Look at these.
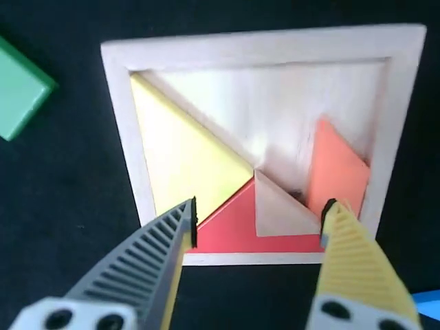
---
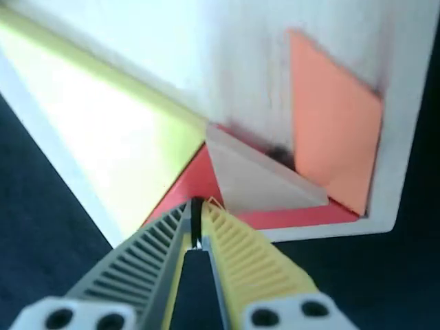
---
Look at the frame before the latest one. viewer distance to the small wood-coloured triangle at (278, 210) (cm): 16.6
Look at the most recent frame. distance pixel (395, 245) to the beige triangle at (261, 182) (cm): 8.2
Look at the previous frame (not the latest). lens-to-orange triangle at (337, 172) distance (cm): 15.6
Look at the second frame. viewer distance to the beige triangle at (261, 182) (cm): 11.8
